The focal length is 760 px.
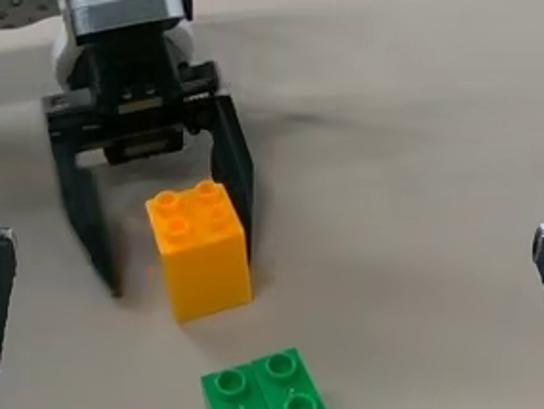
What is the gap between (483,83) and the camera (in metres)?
0.388

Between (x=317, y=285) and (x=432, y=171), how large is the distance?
8.4cm

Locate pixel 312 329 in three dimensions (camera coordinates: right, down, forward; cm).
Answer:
(1.4, 4.4, 27.4)

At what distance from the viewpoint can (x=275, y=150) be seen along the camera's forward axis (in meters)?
0.355

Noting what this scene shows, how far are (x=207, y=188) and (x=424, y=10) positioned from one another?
229mm

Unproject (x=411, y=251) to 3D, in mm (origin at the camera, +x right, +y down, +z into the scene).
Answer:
(54, 18, 301)

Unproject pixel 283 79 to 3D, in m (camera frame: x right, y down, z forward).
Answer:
(0.006, -0.067, 0.401)

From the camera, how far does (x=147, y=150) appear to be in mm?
334

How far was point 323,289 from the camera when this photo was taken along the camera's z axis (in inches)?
11.34

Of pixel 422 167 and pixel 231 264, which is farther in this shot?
pixel 422 167

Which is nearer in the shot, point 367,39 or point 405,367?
point 405,367

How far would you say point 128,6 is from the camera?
0.266 m

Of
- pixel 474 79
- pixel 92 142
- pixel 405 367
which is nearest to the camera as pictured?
pixel 405 367

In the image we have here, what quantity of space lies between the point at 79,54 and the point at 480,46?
220mm

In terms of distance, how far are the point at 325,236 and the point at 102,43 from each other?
117 mm

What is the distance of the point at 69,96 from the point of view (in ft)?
1.051

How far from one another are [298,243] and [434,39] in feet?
0.582

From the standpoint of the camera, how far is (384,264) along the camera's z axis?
0.972 ft

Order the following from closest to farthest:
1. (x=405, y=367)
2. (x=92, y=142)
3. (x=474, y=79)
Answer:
(x=405, y=367)
(x=92, y=142)
(x=474, y=79)

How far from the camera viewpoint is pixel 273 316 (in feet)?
0.916

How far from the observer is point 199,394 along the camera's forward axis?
0.837ft

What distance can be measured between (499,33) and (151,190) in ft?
0.714

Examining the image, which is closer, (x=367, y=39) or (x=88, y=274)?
(x=88, y=274)
